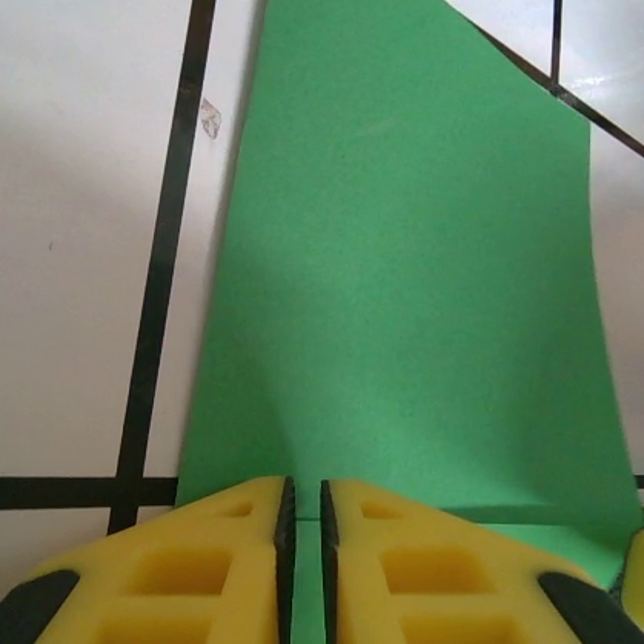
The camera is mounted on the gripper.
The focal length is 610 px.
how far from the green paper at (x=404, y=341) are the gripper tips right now The gap is 3.6 cm.
